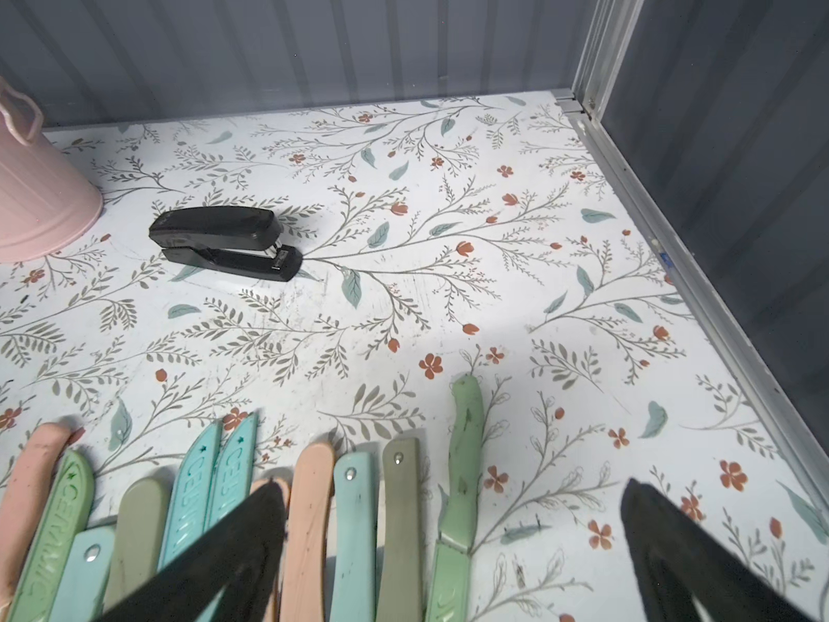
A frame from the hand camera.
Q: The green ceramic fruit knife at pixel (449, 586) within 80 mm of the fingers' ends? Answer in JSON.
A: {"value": false}
